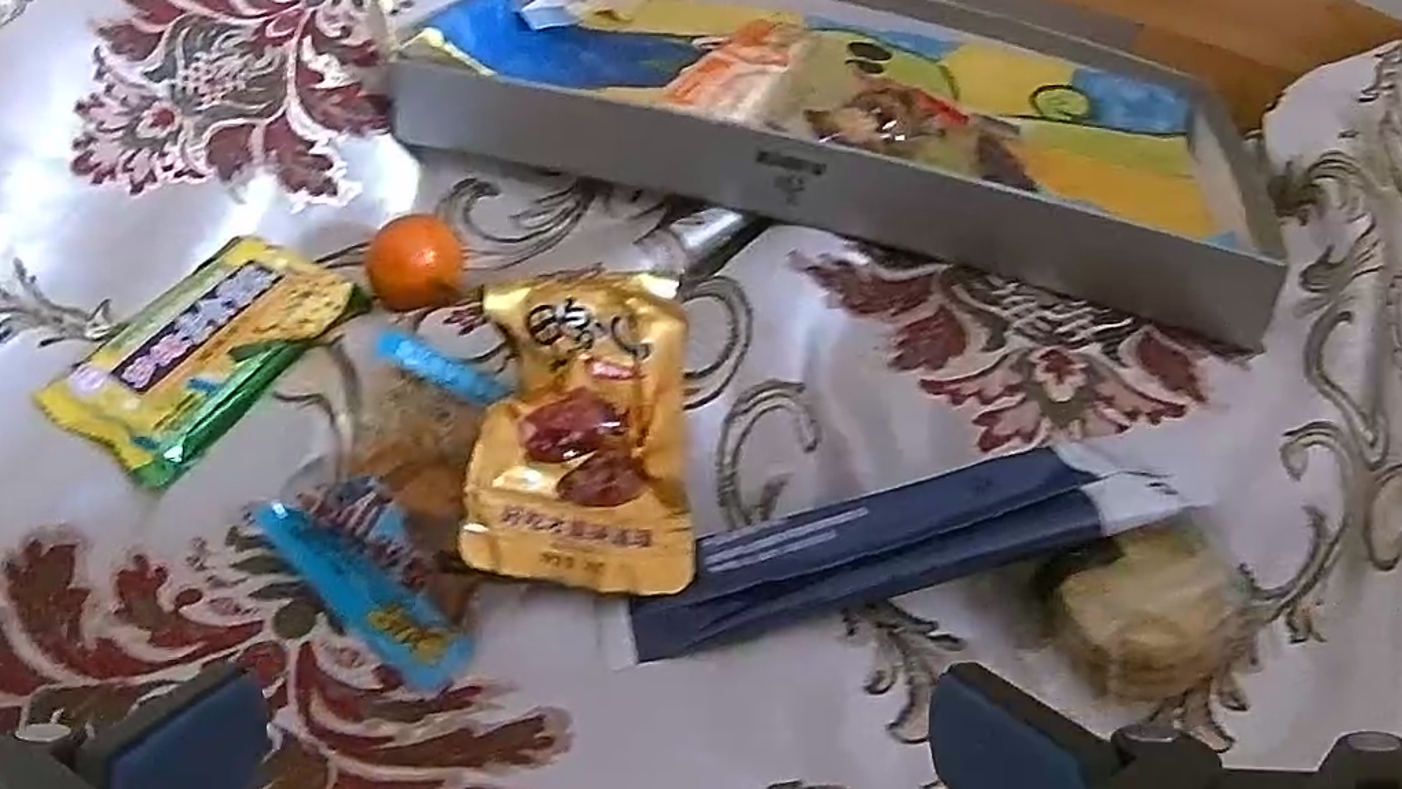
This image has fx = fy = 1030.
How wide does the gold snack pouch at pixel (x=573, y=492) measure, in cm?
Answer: around 5.7 cm
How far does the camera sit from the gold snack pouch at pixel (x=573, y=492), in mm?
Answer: around 276 mm
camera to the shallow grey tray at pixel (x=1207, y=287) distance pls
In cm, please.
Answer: around 30.6 cm
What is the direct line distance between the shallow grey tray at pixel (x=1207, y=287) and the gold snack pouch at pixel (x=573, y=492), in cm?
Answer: around 22.7 cm
